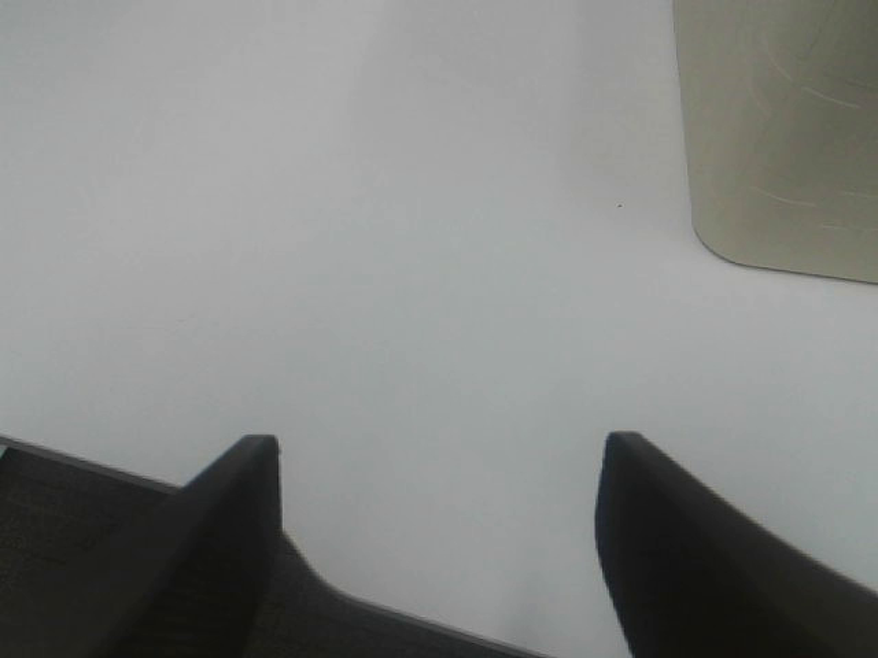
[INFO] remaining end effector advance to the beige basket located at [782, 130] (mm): 249
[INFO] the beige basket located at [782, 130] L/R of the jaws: right
